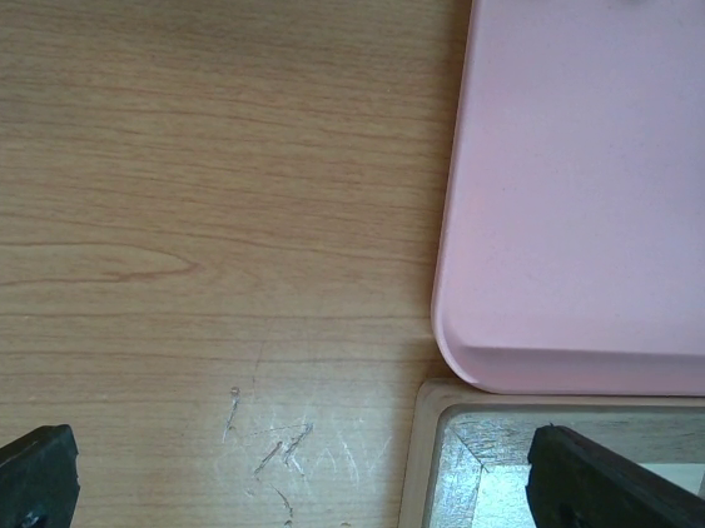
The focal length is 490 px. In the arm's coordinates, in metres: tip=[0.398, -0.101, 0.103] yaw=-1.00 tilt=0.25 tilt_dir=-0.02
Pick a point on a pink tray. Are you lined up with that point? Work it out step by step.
Pink tray: at (570, 283)
Going straight down, the gripper lands at: (269, 319)
Offset right in the picture ≈ 0.118 m
Offset up in the picture ≈ 0.011 m
Picture right, in the arm's axes = (cos(yaw), sin(yaw)) = (cos(-1.00), sin(-1.00)) = (0.540, -0.841)
Picture up, in the arm's axes = (-sin(yaw), cos(yaw)) = (0.841, 0.540)
Move = offset right × picture right + offset up × picture up = 0.118 × (0.540, -0.841) + 0.011 × (0.841, 0.540) = (0.073, -0.093) m
Target = tip + move = (0.398, -0.101) + (0.073, -0.093) = (0.471, -0.194) m
Distance to move = √(0.073² + (-0.093)²) = 0.118 m
Lined up (within 0.02 m)? 0.118 ≥ 0.02, so no
